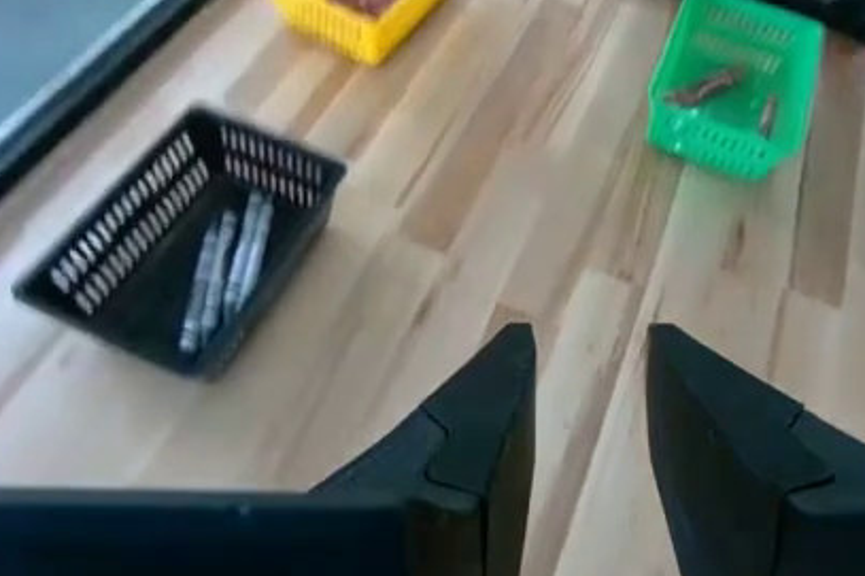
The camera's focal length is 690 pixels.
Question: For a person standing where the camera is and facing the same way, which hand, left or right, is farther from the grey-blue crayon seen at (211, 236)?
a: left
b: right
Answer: b

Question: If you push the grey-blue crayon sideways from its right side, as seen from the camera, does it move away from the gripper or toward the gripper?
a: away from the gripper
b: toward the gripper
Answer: a

